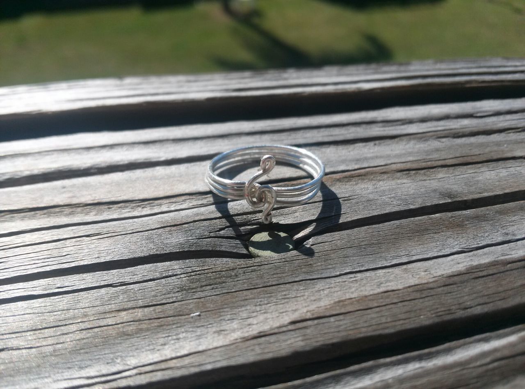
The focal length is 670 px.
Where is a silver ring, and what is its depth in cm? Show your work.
Position in the image: (266, 165)
Edges: (206, 176), (322, 177)
Span in pixels = sqrt((322 - 206)**2 + (177 - 176)**2) = 116 px
Actual span ~ 2.0 cm
Depth = focal length * actual span / span in pixels = 670 * 2.0 / 116 = 11.6 cm
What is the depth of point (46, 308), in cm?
9.6
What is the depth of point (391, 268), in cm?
10.1
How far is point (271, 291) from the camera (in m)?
0.098
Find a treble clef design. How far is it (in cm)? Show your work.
Position in the image: (262, 191)
Edges: (262, 221), (264, 155)
Span in pixels = sqrt((264 - 262)**2 + (221 - 155)**2) = 66 px
Actual span ~ 1.1 cm
Depth = focal length * actual span / span in pixels = 670 * 1.1 / 66 = 11.2 cm
